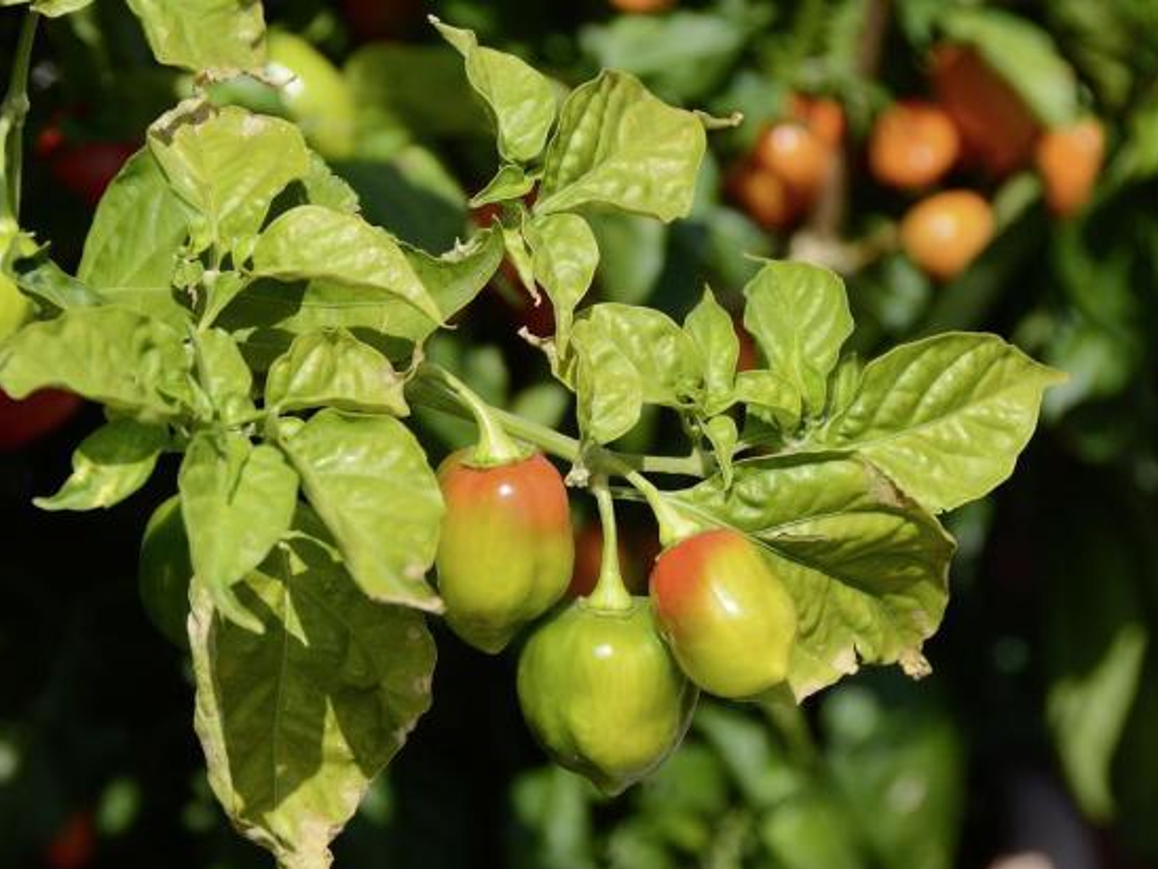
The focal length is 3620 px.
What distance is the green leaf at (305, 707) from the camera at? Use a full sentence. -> The green leaf at (305, 707) sits 24.0 in from the camera.
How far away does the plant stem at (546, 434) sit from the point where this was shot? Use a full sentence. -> In this image, the depth of the plant stem at (546, 434) is roughly 25.1 in.
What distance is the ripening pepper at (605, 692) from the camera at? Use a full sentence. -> The depth of the ripening pepper at (605, 692) is 24.6 in.
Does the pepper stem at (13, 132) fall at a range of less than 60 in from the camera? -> Yes.
